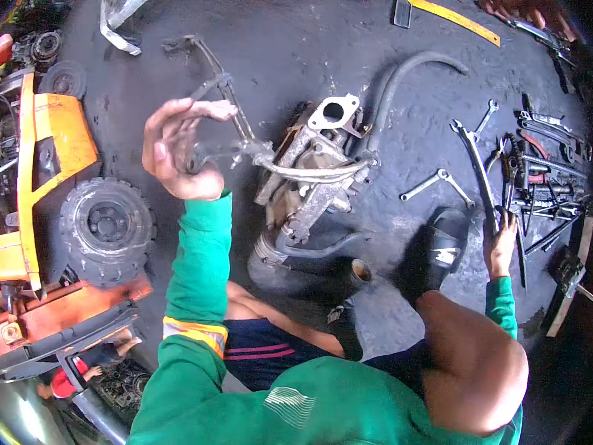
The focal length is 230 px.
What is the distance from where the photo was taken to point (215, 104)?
0.629 feet

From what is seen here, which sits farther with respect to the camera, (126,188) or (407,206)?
(126,188)

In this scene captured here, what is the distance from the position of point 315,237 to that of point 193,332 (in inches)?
17.29

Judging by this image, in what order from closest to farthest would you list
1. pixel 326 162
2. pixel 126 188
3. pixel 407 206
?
pixel 326 162 → pixel 407 206 → pixel 126 188

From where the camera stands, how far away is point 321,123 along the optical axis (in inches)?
16.12

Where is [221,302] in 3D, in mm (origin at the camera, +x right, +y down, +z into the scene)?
(-116, 125, 327)

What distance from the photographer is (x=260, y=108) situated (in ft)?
1.906

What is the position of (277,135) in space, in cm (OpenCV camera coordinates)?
(-4.8, -22.7, 57.2)

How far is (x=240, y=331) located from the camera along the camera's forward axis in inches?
16.84

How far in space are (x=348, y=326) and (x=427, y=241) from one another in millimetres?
354

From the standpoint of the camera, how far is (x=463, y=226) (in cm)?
46.6

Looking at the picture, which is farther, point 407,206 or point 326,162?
point 407,206

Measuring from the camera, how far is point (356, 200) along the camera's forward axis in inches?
22.52

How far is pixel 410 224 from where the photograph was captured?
55.1 centimetres

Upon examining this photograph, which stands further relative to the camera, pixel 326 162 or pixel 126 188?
pixel 126 188

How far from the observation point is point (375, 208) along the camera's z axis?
0.570 metres

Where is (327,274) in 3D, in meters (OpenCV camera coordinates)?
(0.083, 0.138, 0.600)

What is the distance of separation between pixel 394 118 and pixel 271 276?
48.3 centimetres

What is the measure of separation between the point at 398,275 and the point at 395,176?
0.278 meters

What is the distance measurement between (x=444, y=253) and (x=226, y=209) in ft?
1.647

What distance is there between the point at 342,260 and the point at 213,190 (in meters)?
0.451

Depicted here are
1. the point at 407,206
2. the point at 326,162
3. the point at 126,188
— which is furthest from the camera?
the point at 126,188

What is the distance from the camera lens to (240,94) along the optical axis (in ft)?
1.955
